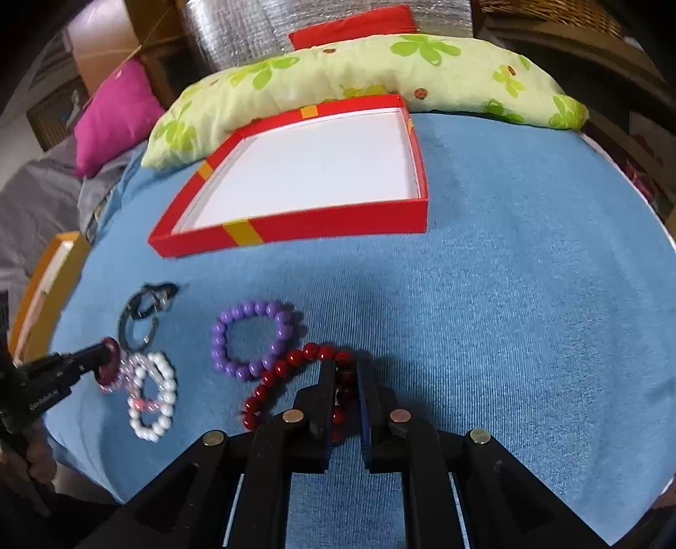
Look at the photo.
Q1. Looking at this photo, what's the depth of the red box at pixel (x=338, y=223)? I need it in inches.
A1. 6.8 inches

Q2. Looking at this photo, what's the depth of the point at (x=553, y=335)? I need it in inches.
A2. 4.5 inches

Q3. Looking at this photo, what's the depth of the point at (x=288, y=155)? I need it in inches.
A3. 10.7 inches

Q4. Looking at this photo, what's the depth of the point at (x=418, y=281)? I need it in inches.
A4. 6.0 inches

Q5. Looking at this photo, what's the depth of the point at (x=170, y=151)? I need it in inches.
A5. 13.2 inches

Q6. Looking at this photo, what's the depth of the point at (x=151, y=412)? I need it in inches.
A6. 5.6 inches

Q7. What distance is the point at (x=336, y=145) from the camera at? I need it in inches.
A7. 10.3 inches

Q8. what depth is the point at (x=398, y=93) at
I need it in inches.
A8. 10.7 inches

